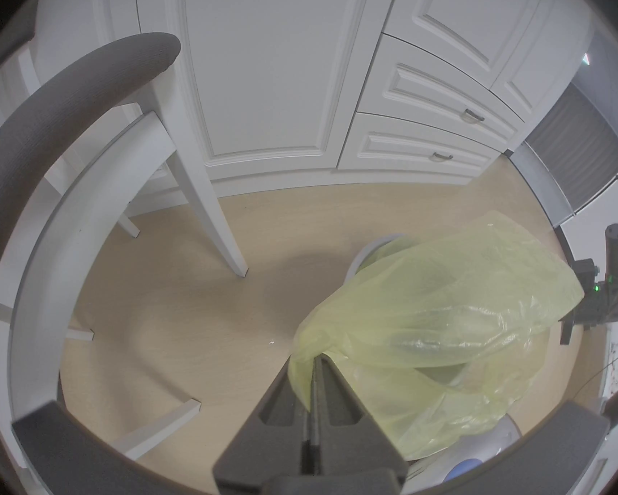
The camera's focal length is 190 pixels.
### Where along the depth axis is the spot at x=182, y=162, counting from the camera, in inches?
Roughly 5.7 in

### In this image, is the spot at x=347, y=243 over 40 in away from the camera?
No

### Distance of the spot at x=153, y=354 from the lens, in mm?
Roughly 317 mm

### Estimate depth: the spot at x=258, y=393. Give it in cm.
Roughly 32.6 cm

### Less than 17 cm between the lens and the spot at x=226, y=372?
No

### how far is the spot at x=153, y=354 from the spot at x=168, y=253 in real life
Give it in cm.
Roughly 26.2 cm

